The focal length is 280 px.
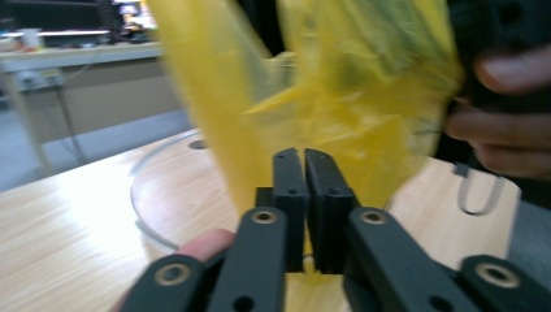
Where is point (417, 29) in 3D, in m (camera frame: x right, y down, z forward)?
(0.058, -0.052, 0.114)

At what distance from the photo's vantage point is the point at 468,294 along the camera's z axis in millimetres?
54

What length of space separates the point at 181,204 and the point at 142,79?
1.421 meters

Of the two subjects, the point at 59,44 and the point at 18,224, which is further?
the point at 59,44

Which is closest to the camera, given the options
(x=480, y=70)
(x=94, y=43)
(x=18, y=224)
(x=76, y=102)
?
(x=480, y=70)

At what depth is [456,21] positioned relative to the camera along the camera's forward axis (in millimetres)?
127

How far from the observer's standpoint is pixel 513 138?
0.496ft

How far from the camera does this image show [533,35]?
11.8cm

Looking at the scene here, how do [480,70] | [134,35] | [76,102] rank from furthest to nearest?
[134,35] > [76,102] > [480,70]

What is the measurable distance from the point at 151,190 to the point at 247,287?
1.422ft

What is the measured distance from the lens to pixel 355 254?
68 millimetres

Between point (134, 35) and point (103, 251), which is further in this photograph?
point (134, 35)

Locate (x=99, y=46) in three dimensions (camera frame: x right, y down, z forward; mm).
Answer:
(-965, -603, 1533)

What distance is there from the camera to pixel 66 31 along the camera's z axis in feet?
5.191

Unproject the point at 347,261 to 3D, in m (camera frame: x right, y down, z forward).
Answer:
(0.019, 0.028, 0.075)

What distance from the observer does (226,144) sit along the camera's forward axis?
0.465ft

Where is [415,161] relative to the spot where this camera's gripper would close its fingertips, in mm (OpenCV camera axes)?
(61, -5, 28)

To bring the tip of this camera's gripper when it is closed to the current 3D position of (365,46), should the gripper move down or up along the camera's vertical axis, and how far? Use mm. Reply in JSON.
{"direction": "up", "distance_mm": 52}

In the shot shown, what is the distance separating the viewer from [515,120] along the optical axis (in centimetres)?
14.9

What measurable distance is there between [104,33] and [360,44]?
6.798 ft

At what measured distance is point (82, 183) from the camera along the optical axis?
454 mm

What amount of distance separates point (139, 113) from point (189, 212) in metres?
1.457

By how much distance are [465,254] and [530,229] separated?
50.14 inches

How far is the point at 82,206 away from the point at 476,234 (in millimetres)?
533

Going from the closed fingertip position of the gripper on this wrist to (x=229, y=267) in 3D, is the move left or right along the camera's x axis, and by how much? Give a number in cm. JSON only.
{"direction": "left", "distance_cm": 1.9}

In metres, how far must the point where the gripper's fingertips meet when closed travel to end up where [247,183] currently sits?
0.050

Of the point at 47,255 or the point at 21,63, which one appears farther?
the point at 21,63
